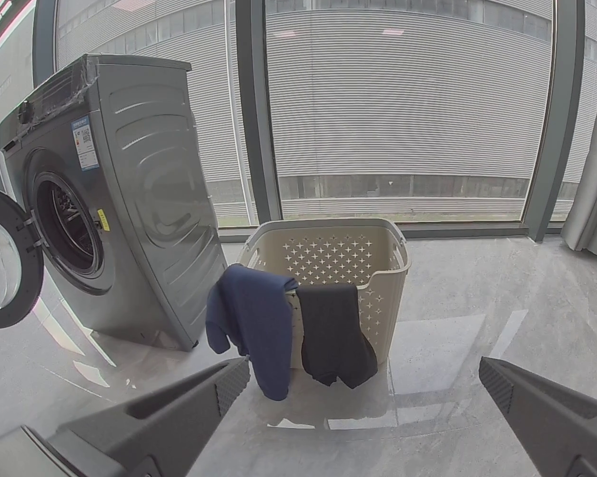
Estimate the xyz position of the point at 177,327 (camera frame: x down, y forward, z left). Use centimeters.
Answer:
(26.1, 70.6, 36.8)

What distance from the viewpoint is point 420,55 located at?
846 mm

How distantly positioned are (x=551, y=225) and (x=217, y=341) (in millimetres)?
1772

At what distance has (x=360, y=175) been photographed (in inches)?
46.47

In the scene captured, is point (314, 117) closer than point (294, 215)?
Yes

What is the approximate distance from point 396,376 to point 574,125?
1.404 meters

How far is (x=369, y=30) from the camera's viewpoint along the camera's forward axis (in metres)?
0.841

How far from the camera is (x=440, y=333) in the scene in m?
0.672

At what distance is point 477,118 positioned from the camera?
0.918 metres

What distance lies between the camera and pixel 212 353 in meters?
0.760

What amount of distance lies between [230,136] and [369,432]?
1277 mm

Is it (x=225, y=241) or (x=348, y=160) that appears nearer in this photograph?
(x=348, y=160)

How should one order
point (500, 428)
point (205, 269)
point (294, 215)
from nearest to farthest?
1. point (500, 428)
2. point (205, 269)
3. point (294, 215)

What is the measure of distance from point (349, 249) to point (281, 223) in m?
0.207

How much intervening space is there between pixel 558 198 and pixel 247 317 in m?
1.692

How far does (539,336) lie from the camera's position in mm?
538

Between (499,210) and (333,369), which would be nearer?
(333,369)

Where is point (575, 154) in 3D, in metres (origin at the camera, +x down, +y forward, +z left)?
(-0.482, 0.767, -1.483)

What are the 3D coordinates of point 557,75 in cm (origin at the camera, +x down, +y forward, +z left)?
(-83.6, 63.7, -121.5)

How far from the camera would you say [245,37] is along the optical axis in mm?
837

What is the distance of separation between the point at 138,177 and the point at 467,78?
1326mm

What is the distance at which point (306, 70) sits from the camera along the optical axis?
0.982m

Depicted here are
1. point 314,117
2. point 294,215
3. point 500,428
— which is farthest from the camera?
point 294,215
